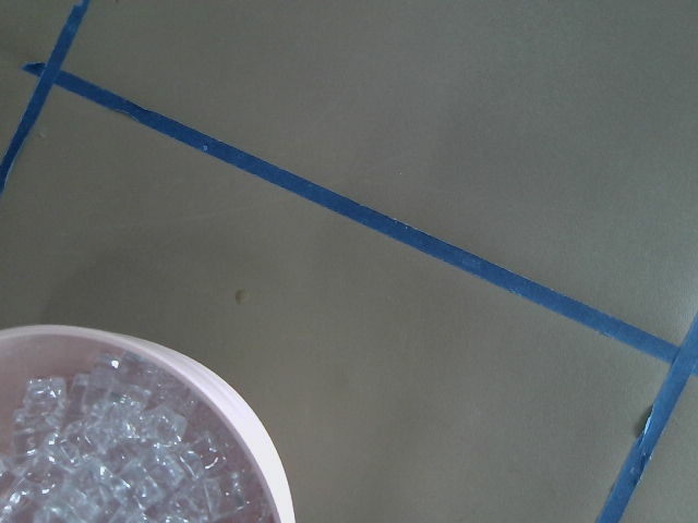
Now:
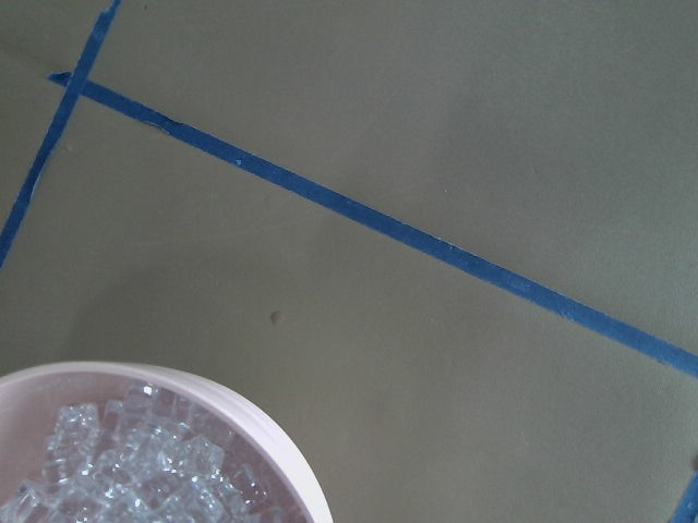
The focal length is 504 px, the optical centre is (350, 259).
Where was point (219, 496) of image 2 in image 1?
[181, 461]
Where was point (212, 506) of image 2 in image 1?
[173, 471]
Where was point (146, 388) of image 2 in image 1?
[113, 362]
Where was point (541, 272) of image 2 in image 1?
[491, 250]
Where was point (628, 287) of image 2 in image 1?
[572, 263]
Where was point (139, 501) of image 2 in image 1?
[103, 469]
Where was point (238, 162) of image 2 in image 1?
[204, 148]
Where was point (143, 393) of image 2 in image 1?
[110, 366]
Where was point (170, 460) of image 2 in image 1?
[134, 428]
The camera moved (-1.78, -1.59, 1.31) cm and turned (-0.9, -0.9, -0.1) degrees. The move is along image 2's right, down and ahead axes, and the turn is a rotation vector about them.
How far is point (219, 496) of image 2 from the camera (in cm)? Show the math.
Match in image 1: (181, 461)
Lens distortion: small
Without the rotation = (181, 461) rotated by (0.9, 0.9, 0.1) degrees = (190, 451)
Parallax in y = 451 - 496 = -45 px
Pixels from centre = 451 - 259 = 192 px
Depth = (focal length * move down - pixels from centre * move ahead) / parallax = (504 * (-1.59) - 192 * 1.31) / (-45) = (-801.36 - 251.52) / (-45) = -1052.88 / (-45) = 23.4 cm
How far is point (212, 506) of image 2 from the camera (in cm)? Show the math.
Match in image 1: (173, 471)
Lens distortion: small
Without the rotation = (173, 471) rotated by (0.9, 0.9, 0.1) degrees = (183, 460)
Parallax in y = 460 - 506 = -46 px
Pixels from centre = 460 - 259 = 201 px
Depth = (focal length * move down - pixels from centre * move ahead) / parallax = (504 * (-1.59) - 201 * 1.31) / (-46) = (-801.36 - 263.31) / (-46) = -1064.67 / (-46) = 23.1 cm
